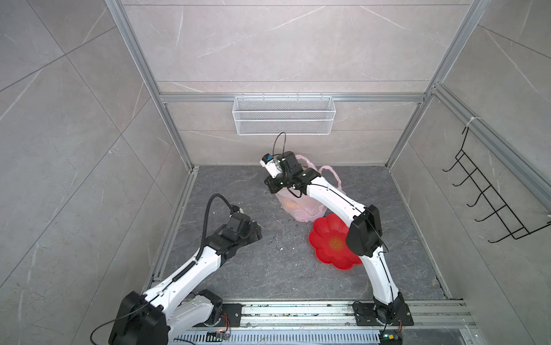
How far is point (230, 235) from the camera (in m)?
0.635
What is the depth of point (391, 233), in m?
0.966
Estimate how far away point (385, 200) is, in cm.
108.5
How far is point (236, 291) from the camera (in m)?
0.803
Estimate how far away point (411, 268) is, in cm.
86.2
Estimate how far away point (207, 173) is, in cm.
119.9
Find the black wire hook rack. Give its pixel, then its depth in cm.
(483, 187), 71.1 cm
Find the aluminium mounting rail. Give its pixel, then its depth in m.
(427, 315), 0.765 m
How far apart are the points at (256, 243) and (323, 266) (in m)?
0.301
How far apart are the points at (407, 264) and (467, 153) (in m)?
0.483
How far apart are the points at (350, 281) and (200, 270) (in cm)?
59.9
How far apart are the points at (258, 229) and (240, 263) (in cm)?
21.4
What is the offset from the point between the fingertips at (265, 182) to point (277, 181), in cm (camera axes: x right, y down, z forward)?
5.7, -0.1, -10.9
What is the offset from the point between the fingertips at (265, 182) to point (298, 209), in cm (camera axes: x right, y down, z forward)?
14.9, 12.6, 7.3
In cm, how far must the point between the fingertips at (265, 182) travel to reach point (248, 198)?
21.5
